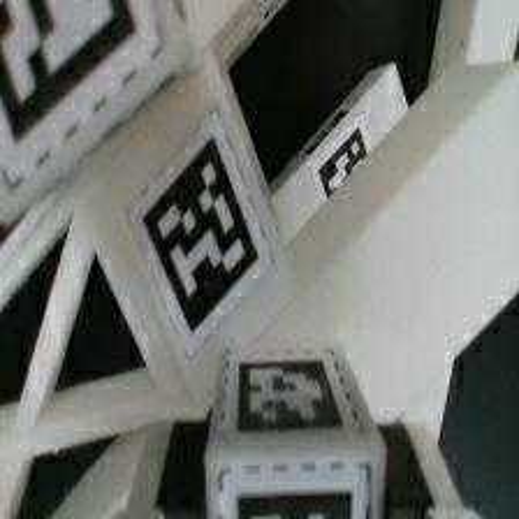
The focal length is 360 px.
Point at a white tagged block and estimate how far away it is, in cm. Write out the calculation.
Position in the image: (198, 223)
Edges: (146, 256), (253, 213)
Size in the image = sqrt((253 - 146)^2 + (256 - 213)^2) = 115 px
Physical size: about 2.8 cm
Depth = focal length * physical size / size in the image = 360 * 2.8 / 115 = 8.8 cm
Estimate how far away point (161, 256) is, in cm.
9.2
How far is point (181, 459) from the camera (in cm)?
7.0
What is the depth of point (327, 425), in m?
0.063
